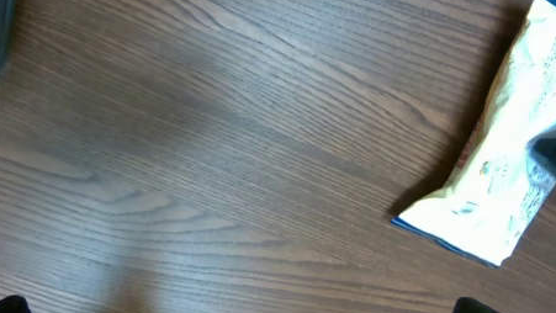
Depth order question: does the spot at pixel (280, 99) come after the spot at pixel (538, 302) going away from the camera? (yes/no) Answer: No
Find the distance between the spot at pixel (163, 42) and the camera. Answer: Approximately 0.303 metres
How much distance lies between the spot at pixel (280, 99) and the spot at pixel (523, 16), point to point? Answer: Approximately 0.219 metres
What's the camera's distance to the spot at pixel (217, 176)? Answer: Approximately 0.343 metres
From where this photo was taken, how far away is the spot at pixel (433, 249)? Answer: Approximately 0.417 metres
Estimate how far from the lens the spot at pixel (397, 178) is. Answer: Approximately 0.384 metres
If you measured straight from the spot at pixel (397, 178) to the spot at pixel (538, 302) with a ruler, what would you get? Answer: Approximately 0.248 metres
